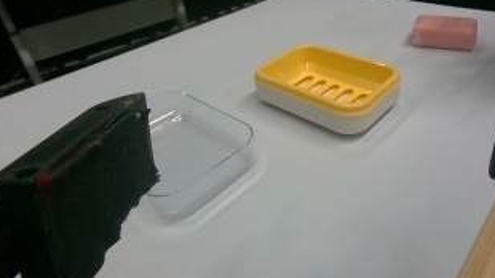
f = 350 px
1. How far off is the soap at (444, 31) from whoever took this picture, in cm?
43.7 cm
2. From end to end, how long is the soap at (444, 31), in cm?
7.5 cm
